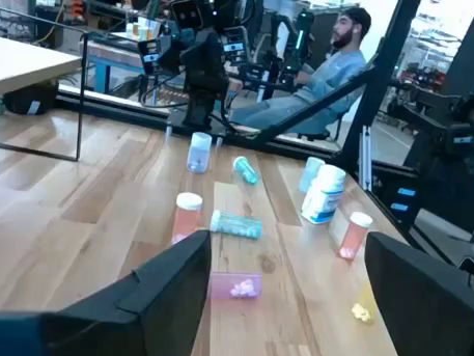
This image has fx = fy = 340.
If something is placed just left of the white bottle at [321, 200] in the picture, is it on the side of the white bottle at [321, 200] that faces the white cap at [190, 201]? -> yes
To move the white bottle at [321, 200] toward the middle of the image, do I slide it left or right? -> left
